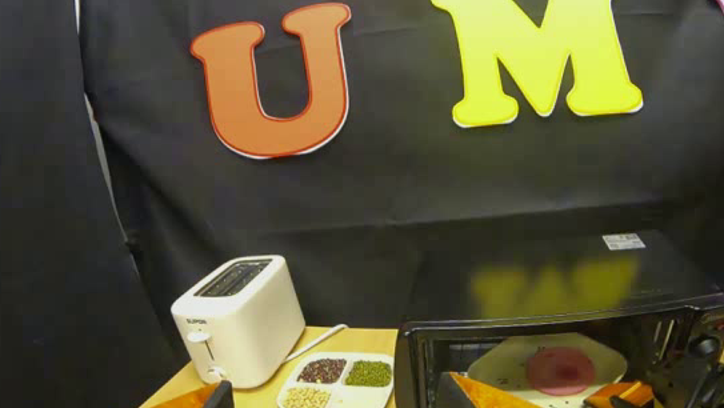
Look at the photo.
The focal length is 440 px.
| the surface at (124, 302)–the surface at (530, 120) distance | 80.7 cm |
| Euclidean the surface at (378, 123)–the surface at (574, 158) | 31.6 cm |
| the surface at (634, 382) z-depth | 34.0 cm |
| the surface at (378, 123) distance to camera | 65.6 cm |
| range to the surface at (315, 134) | 66.9 cm |
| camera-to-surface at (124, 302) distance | 71.0 cm |
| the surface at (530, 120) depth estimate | 61.2 cm |
